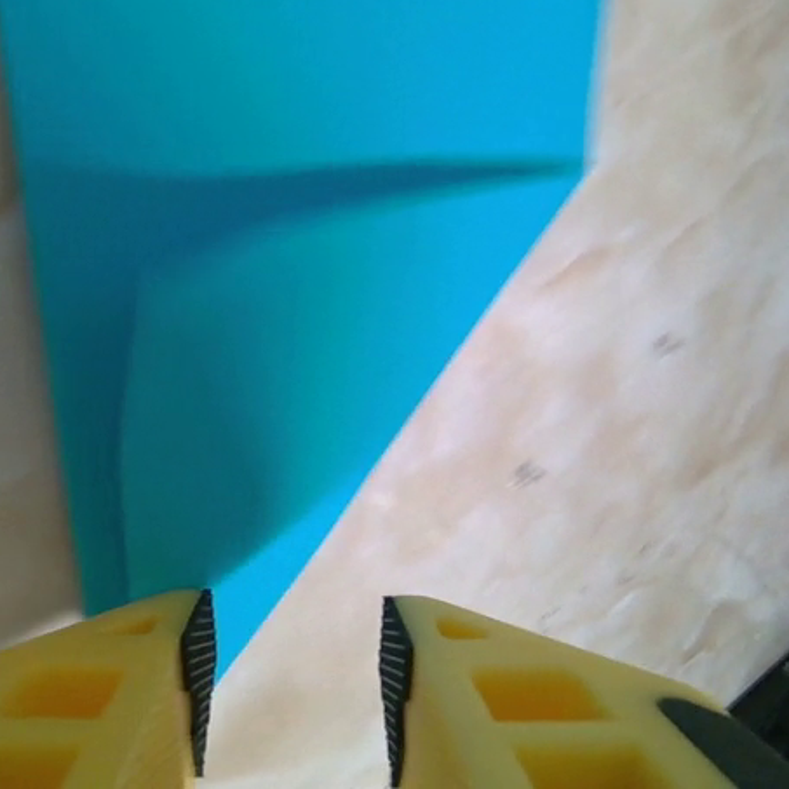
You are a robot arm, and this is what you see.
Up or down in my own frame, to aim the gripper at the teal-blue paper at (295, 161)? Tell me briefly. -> It's up.
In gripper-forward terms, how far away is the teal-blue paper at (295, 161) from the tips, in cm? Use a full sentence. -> The fingertips would draw even with the teal-blue paper at (295, 161) after a forward move of 2.7 cm.
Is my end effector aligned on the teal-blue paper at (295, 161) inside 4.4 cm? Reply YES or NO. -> NO
